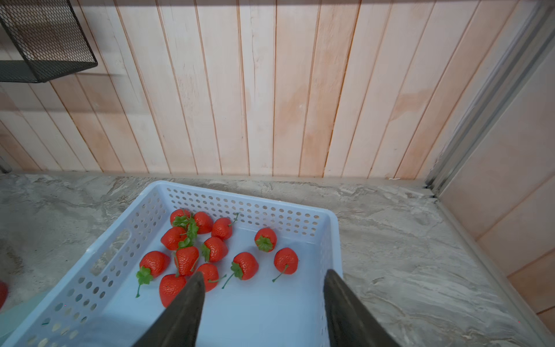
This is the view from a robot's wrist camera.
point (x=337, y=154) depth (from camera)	47.9 centimeters
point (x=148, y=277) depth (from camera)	30.4 centimeters
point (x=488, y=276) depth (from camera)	34.3 centimeters
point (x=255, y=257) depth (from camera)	35.4 centimeters
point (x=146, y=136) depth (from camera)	49.3 centimeters
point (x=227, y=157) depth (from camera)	51.8 centimeters
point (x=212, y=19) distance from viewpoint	34.4 centimeters
